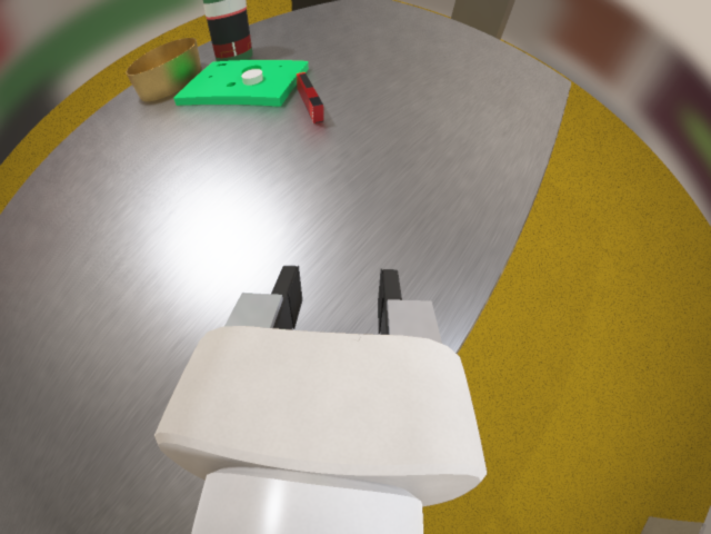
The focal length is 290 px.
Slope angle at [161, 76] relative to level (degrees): 86
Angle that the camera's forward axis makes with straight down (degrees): 25
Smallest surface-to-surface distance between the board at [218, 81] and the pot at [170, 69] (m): 0.014
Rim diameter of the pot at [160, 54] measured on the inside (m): 0.117
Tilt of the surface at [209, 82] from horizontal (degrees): 0
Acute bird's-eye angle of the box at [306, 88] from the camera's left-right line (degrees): 70
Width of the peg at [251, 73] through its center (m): 0.026
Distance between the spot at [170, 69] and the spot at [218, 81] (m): 0.083
